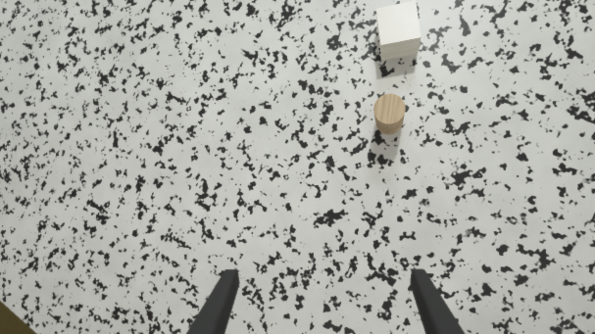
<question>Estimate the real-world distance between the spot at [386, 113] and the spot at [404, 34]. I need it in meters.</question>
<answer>0.073 m</answer>
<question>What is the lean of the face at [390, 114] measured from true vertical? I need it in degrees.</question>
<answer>90 degrees</answer>
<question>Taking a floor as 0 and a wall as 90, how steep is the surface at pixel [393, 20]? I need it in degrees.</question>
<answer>0 degrees</answer>
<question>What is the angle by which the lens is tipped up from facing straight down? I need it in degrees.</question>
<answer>16 degrees</answer>
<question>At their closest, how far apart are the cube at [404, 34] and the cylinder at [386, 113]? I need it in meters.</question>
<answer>0.048 m</answer>
